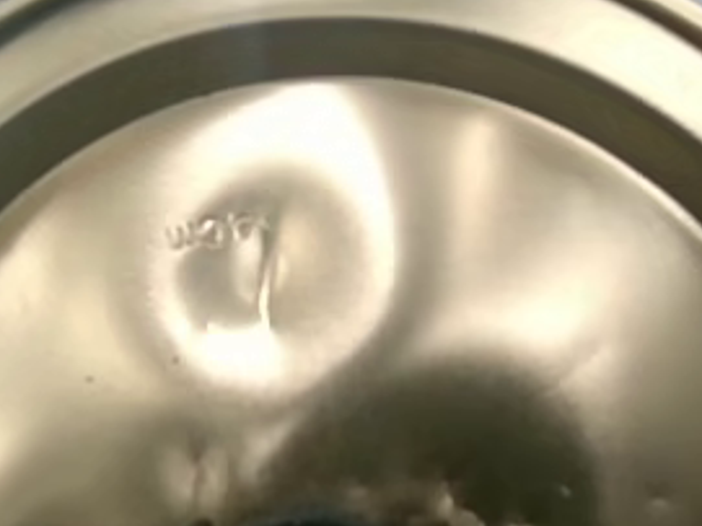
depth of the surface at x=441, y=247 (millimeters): 141
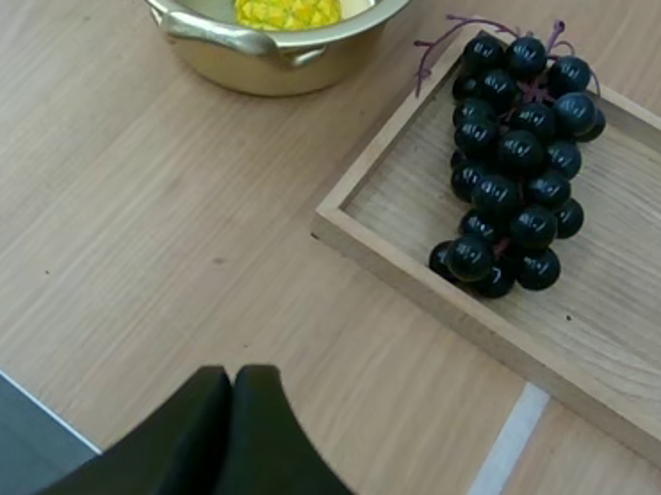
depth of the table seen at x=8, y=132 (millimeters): 361
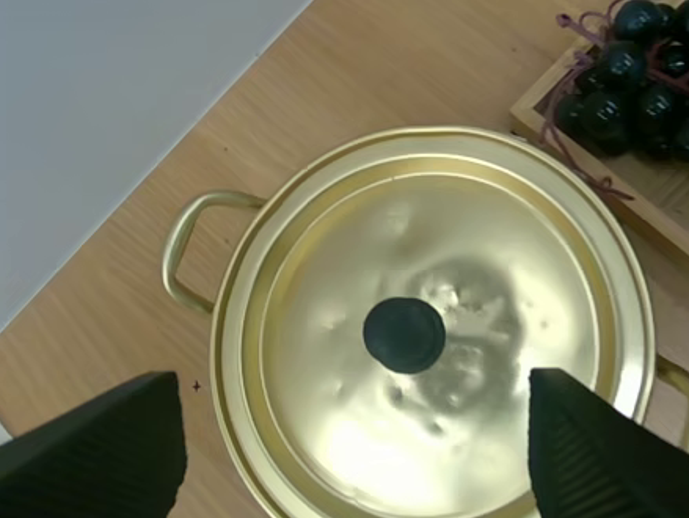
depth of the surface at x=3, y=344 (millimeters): 386
